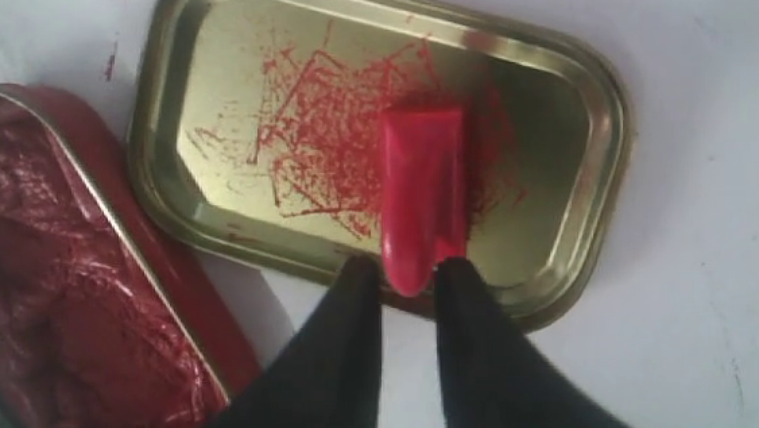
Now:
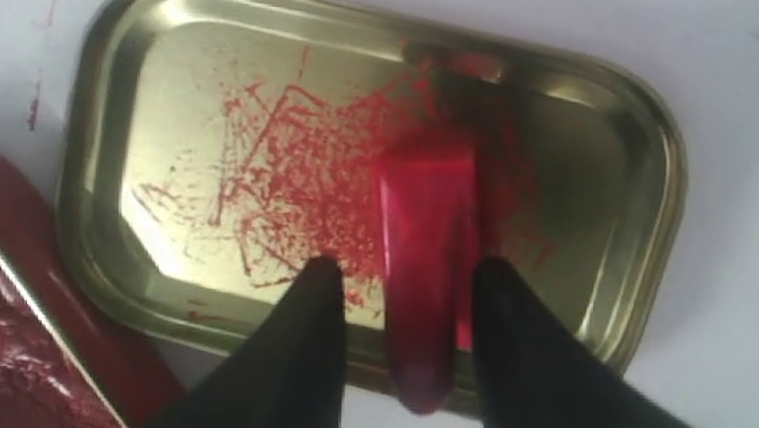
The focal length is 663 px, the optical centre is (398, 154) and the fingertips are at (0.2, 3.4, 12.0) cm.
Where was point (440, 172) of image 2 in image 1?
[434, 127]
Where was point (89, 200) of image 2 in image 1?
[153, 139]
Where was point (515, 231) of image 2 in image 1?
[496, 177]
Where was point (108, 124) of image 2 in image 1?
[170, 78]
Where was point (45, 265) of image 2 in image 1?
[119, 191]
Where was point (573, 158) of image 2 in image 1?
[544, 117]
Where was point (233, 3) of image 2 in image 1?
out of view
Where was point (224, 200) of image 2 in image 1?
[260, 143]
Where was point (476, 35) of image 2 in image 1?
[468, 14]
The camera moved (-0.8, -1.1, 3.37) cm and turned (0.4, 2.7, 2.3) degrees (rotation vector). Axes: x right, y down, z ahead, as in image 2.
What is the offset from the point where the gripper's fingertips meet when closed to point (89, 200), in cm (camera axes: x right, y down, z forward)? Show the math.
Match in image 1: (153, 139)
Lens distortion: small
Corrected for the turn = (153, 139) rotated by (-0.4, -2.7, -2.3) degrees = (117, 154)
Disparity in y = 154 - 200 = -46 px
Pixels from centre = 154 - 154 = 0 px
Depth = (focal length × move down - pixels from centre × move ahead) / disparity = (663 × (-1.1) - 0 × 3.37) / (-46) = (-729.3 - 0) / (-46) = -729.3 / (-46) = 15.9 cm
Right of the camera = (x - centre x) × depth / focal length = (89 - 398) × 15.9 / 663 = -7.4 cm
Down from the camera = (y - centre y) × depth / focal length = (200 - 154) × 15.9 / 663 = 1.1 cm
From the fingertips = (right, down, depth) - fingertips = (-7.4, 1.1, 15.9) - (0.2, 3.4, 12.0) = (-7.6, -2.3, 3.9) cm
Between the fingers? no
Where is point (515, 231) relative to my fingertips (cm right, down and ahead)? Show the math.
Match in image 1: (496, 177)
Lens distortion: small
Corrected for the turn = (496, 177) rotated by (-0.4, -2.7, -2.3) degrees = (465, 178)
Disparity in y = 178 - 231 = -53 px
Pixels from centre = 178 - 154 = 24 px
Depth = (focal length × move down - pixels from centre × move ahead) / disparity = (663 × (-1.1) - 24 × 3.37) / (-53) = (-729.3 - 80.88) / (-53) = -810.18 / (-53) = 15.3 cm
Right of the camera = (x - centre x) × depth / focal length = (515 - 398) × 15.3 / 663 = 2.7 cm
Down from the camera = (y - centre y) × depth / focal length = (231 - 154) × 15.3 / 663 = 1.8 cm
From the fingertips = (right, down, depth) - fingertips = (2.7, 1.8, 15.3) - (0.2, 3.4, 12.0) = (2.5, -1.6, 3.3) cm
Between the fingers? no
